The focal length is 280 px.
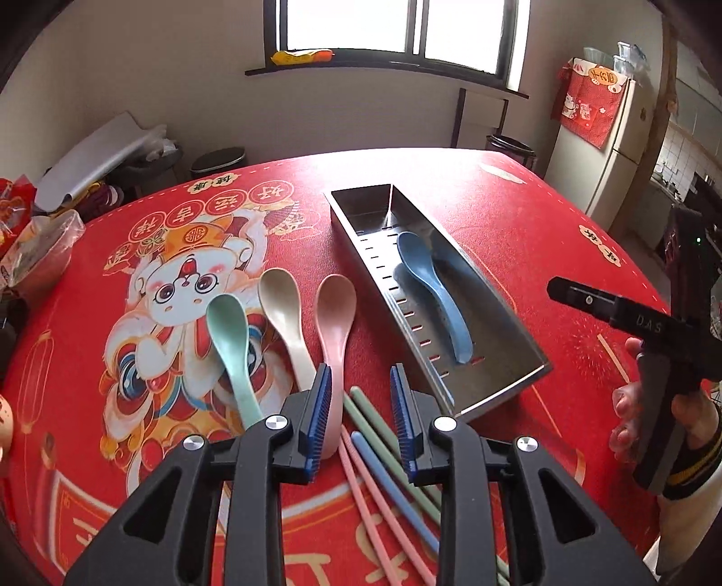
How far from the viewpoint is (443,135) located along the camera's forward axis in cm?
125.4

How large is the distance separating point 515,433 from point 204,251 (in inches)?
14.51

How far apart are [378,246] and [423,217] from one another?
0.197 feet

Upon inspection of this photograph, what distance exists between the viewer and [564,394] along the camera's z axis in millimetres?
188

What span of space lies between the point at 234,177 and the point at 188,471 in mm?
504

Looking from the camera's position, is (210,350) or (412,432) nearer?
(412,432)

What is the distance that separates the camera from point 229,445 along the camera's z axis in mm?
71

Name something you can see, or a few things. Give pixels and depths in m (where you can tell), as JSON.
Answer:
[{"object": "fridge", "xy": [605, 149]}, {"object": "blue spoon", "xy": [447, 304], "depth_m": 0.228}, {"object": "beige spoon", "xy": [282, 307], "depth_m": 0.230}, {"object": "pink spoon", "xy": [336, 310], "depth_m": 0.226}, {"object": "green spoon", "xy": [230, 333], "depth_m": 0.210}, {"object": "long steel tray", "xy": [501, 328], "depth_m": 0.207}]

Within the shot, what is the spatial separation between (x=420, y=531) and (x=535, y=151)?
215.5 cm

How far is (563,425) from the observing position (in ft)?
0.555

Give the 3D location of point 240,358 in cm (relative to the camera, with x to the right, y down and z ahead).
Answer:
(-9.0, 4.4, 19.5)

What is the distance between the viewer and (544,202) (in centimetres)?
43.0

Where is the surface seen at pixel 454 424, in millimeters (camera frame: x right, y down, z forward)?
(29, 38, 75)

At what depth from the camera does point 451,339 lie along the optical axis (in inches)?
8.53

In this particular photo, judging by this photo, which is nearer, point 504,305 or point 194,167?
point 504,305

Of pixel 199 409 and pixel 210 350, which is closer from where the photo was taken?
pixel 199 409

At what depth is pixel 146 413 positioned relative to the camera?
0.166 metres

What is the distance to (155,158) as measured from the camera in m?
0.676
